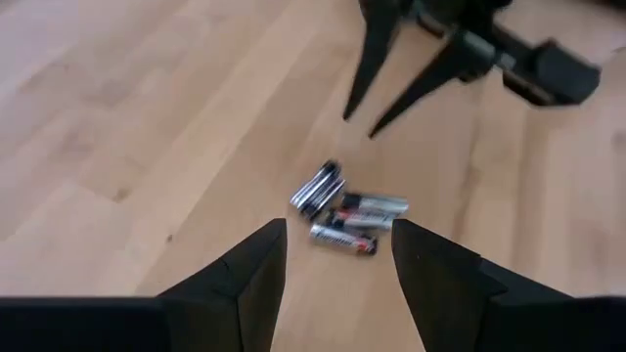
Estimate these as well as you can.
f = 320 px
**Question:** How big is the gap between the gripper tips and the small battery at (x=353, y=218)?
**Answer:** 130 mm.

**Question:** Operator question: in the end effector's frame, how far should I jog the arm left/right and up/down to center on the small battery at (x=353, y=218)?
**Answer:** 18 mm to the right; 53 mm down.

